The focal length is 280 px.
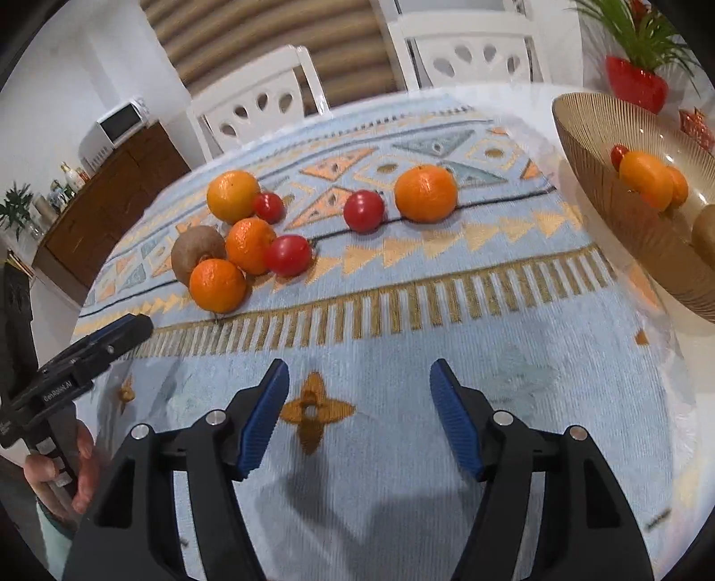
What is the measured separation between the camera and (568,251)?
0.132 metres

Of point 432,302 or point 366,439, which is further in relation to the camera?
point 432,302

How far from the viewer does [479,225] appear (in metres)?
0.165

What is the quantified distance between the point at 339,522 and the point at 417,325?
0.351ft

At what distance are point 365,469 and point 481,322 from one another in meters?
0.091

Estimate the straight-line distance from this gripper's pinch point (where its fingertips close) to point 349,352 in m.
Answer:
0.017

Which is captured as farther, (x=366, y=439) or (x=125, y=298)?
(x=125, y=298)

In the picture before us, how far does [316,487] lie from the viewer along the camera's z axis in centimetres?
10.7

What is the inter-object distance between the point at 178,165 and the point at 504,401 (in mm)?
2027

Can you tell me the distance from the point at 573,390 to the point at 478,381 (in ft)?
0.161

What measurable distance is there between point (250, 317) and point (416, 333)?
11.3cm

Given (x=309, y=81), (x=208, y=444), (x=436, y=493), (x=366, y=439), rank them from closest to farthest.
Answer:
(x=208, y=444) < (x=436, y=493) < (x=366, y=439) < (x=309, y=81)

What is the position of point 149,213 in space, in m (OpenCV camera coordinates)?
(-0.448, -0.175, 0.451)

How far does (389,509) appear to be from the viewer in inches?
3.66

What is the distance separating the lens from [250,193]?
0.791ft

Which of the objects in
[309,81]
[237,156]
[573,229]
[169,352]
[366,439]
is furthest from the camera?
[309,81]

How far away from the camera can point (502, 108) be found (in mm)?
284

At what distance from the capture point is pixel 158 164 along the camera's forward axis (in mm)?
1233

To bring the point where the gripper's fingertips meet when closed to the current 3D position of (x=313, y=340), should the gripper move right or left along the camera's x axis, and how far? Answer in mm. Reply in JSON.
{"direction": "left", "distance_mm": 26}

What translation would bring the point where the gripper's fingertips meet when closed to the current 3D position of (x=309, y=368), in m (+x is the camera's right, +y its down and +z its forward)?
(-0.028, 0.003, 0.017)

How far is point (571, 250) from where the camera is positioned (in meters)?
0.131

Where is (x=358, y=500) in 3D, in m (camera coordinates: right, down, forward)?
(0.000, 0.092, 0.099)

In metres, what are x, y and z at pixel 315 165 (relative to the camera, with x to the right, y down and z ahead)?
(-0.045, -0.137, 0.266)

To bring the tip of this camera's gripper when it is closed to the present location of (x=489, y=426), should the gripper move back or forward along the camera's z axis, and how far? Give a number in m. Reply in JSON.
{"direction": "back", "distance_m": 0.059}

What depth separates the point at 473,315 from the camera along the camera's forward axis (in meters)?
0.133

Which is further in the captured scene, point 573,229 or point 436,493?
point 573,229

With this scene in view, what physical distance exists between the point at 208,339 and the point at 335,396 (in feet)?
0.367
